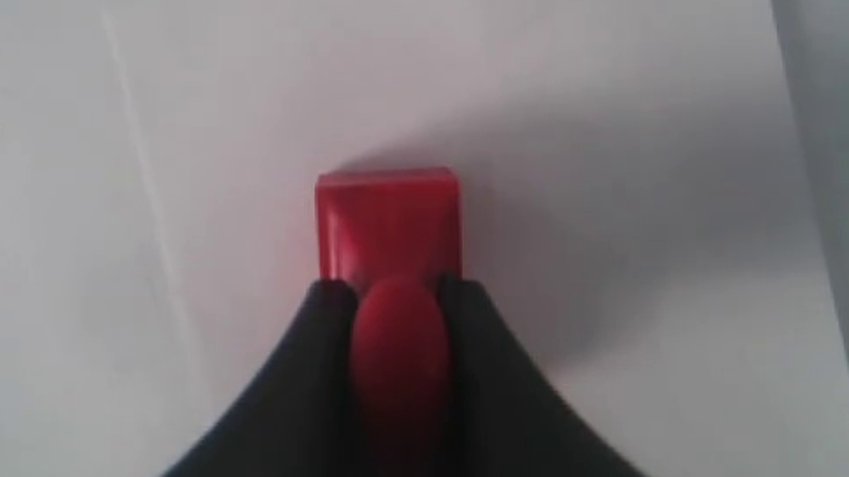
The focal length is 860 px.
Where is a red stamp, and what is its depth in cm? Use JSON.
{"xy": [387, 226], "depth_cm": 11.2}
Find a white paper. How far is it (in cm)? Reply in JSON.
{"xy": [616, 85], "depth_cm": 13.0}
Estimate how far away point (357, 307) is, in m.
0.106
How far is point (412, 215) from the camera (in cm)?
11.3
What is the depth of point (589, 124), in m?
0.130
